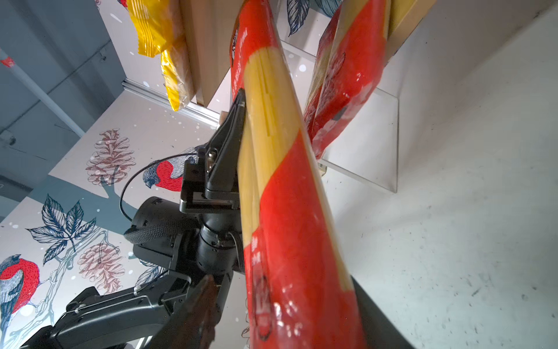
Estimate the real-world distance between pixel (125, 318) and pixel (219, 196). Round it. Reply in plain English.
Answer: A straight line from pixel (125, 318) to pixel (219, 196) would be 8 inches long.
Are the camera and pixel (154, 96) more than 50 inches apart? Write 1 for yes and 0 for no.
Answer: 0
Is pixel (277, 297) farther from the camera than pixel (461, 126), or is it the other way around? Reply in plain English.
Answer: Comparing pixel (277, 297) with pixel (461, 126), the object at greater depth is pixel (461, 126).
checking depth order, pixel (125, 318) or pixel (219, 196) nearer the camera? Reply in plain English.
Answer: In the comparison between pixel (125, 318) and pixel (219, 196), the closer to the camera is pixel (219, 196).
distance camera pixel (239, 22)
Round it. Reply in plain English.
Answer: From where the picture was taken, pixel (239, 22) is about 7 inches away.
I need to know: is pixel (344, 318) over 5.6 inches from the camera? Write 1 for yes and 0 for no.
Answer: 0
